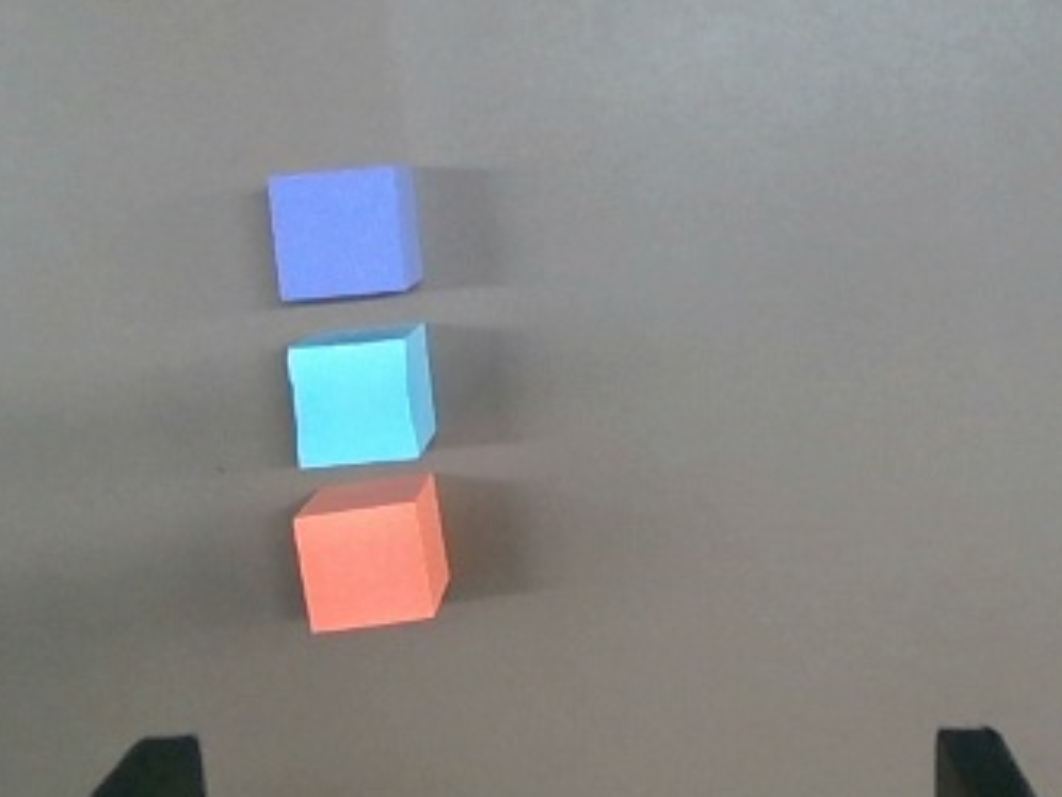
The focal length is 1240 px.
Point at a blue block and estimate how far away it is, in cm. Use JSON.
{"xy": [343, 225], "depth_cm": 59.3}
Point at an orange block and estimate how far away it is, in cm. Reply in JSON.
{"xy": [372, 545], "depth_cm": 61.6}
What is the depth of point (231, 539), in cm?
67.3
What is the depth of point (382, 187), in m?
0.588
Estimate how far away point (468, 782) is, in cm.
69.5
